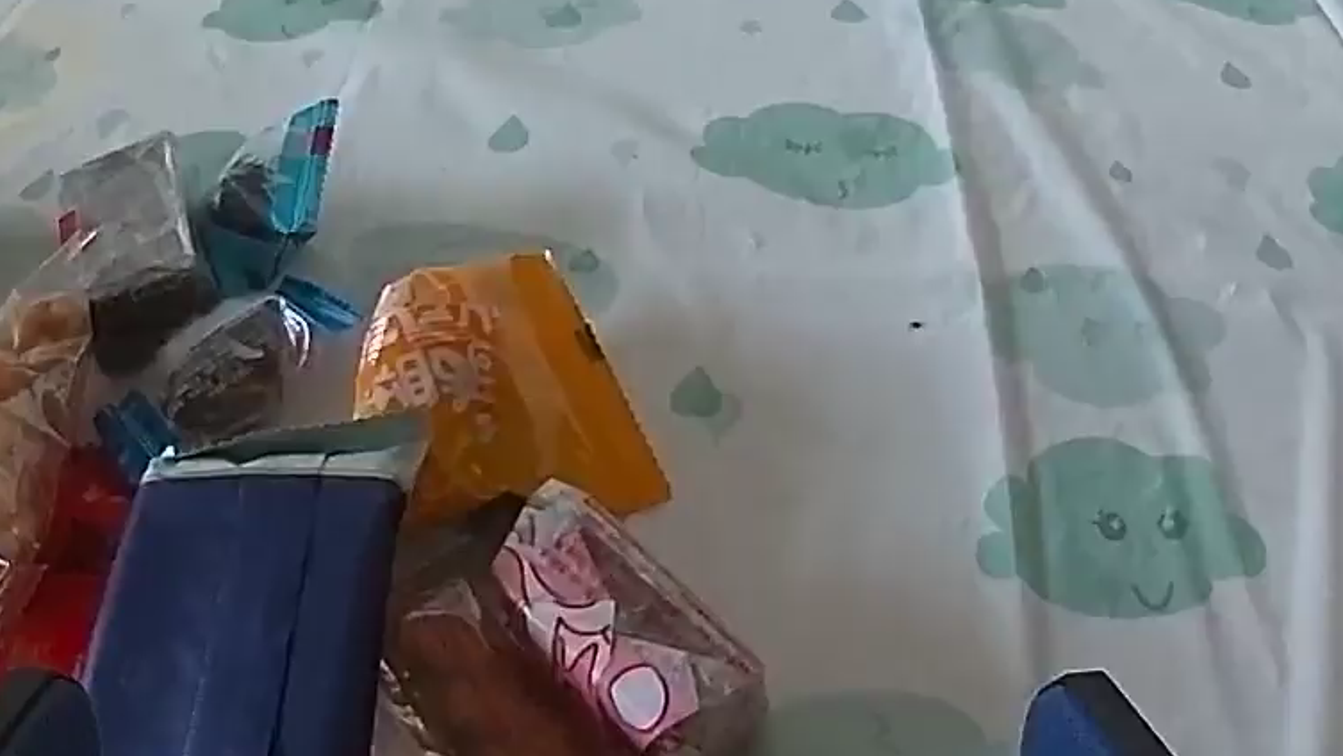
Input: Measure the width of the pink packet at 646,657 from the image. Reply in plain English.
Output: I'd put it at 25 mm.
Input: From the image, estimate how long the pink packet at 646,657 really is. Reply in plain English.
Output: It's about 55 mm long.
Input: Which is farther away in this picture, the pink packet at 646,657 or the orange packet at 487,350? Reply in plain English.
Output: The more distant is the orange packet.
